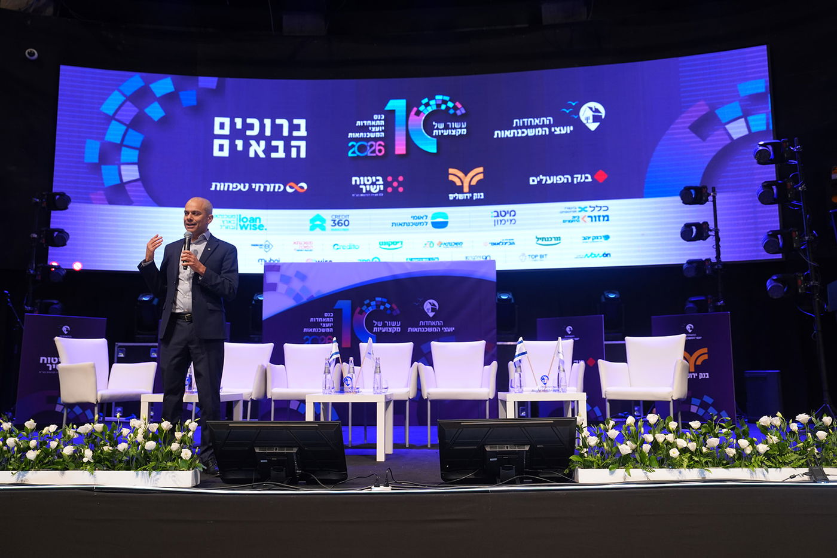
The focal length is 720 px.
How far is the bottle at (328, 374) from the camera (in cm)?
519.0
